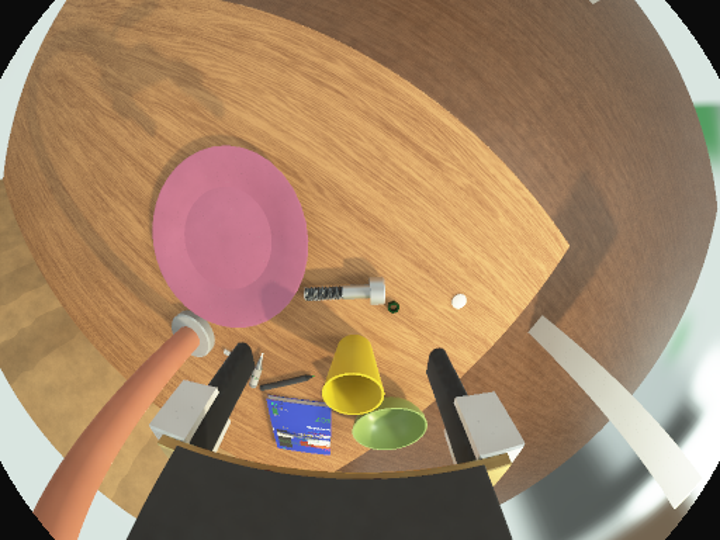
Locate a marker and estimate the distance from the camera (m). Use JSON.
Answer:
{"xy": [284, 383], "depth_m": 0.405}

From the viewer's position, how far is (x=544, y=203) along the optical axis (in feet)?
3.677

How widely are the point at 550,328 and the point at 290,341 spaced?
1531mm

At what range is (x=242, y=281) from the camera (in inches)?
13.98

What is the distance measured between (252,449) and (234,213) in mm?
581

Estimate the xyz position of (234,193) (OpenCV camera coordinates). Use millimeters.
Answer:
(-177, -108, 315)

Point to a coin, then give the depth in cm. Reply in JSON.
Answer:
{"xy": [459, 301], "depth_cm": 36.7}

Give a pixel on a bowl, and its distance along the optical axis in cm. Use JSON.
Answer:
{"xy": [390, 425], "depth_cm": 44.0}

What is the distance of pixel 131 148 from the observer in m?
0.285

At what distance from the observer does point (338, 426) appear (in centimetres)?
45.6

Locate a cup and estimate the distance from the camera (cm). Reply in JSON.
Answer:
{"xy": [353, 387], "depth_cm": 34.7}

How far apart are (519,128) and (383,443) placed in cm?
146.7

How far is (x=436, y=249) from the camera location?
1.130 ft

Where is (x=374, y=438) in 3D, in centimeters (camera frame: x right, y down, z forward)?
(2.9, 32.9, 42.1)

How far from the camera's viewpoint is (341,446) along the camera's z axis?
1.577 feet

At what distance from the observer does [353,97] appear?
282mm

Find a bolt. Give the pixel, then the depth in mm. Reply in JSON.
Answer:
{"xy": [350, 291], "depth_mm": 334}

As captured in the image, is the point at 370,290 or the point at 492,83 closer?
the point at 370,290

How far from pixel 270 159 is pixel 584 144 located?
1.776 meters

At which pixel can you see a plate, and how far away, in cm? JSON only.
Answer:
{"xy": [231, 236], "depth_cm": 33.4}

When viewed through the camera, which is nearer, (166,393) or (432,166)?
(432,166)

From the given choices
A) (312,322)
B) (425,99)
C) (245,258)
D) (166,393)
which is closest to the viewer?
(425,99)

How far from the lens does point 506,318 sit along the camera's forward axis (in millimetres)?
380
